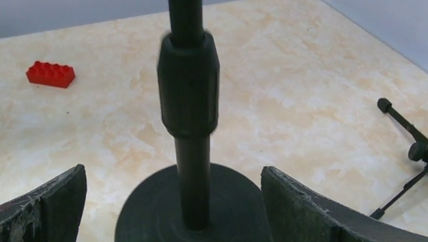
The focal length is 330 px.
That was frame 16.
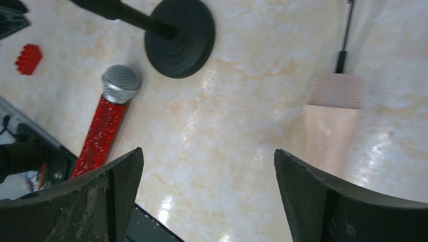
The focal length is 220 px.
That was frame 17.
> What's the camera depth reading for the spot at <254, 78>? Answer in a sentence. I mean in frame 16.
From the lens, the spot at <254, 78> is about 0.520 metres away.
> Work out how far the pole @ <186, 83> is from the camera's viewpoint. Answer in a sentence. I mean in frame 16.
From the look of it, the pole @ <186, 83> is 0.116 metres from the camera.
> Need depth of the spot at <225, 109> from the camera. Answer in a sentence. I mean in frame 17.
From where the picture was taken, the spot at <225, 109> is about 0.279 metres away.
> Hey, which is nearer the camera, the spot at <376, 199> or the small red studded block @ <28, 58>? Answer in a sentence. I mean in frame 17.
Of the spot at <376, 199> and the small red studded block @ <28, 58>, nearest the camera position is the spot at <376, 199>.
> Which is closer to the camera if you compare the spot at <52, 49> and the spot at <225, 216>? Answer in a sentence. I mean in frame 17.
Between the spot at <225, 216> and the spot at <52, 49>, the nearer to the camera turns out to be the spot at <225, 216>.
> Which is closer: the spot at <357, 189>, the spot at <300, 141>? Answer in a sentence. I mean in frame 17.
Between the spot at <357, 189> and the spot at <300, 141>, the one that comes first in depth is the spot at <357, 189>.
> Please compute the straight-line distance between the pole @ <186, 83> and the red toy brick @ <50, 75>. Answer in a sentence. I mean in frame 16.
A string stretched from the pole @ <186, 83> to the red toy brick @ <50, 75> would measure 0.428 metres.
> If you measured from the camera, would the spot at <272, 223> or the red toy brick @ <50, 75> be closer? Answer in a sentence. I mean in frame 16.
Between the red toy brick @ <50, 75> and the spot at <272, 223>, the nearer to the camera turns out to be the spot at <272, 223>.
